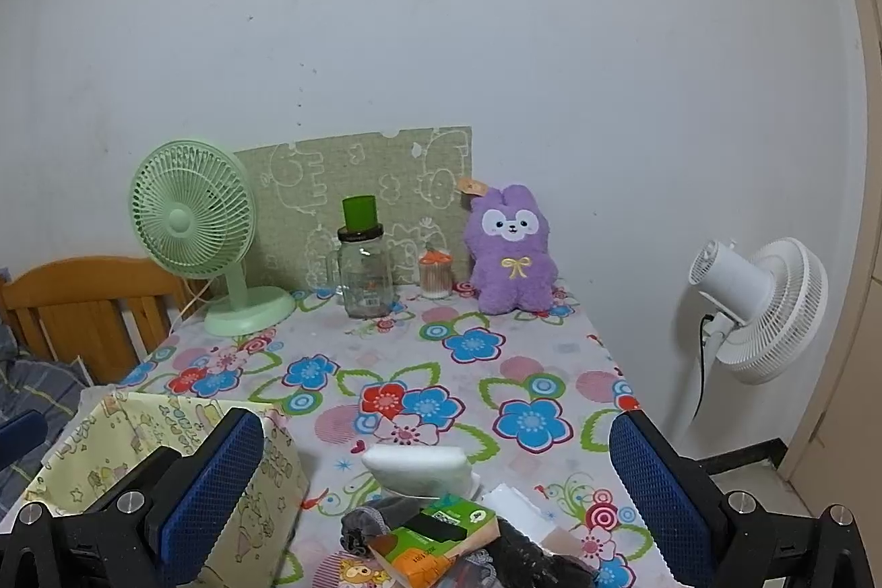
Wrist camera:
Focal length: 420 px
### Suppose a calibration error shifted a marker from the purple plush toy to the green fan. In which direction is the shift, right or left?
left

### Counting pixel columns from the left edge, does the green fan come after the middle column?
no

